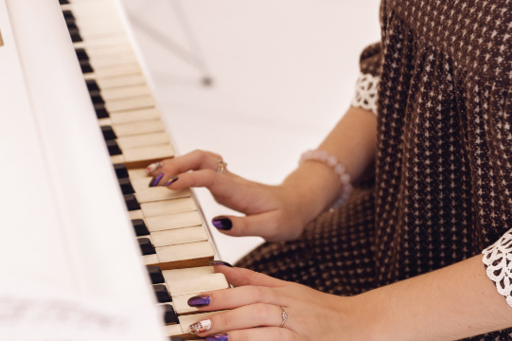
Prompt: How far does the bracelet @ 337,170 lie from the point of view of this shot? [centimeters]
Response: 107 cm

